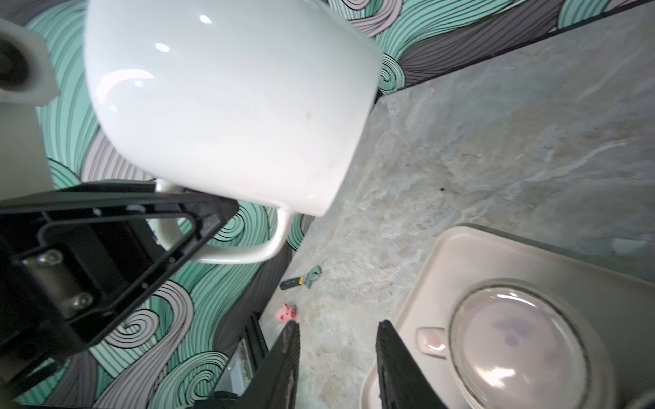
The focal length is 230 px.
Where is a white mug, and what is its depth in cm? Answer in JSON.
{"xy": [233, 90], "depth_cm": 7.3}
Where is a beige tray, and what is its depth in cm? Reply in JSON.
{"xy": [471, 256], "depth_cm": 29.3}
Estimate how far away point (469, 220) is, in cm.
32.1
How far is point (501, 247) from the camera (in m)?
0.275
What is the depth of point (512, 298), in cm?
15.4
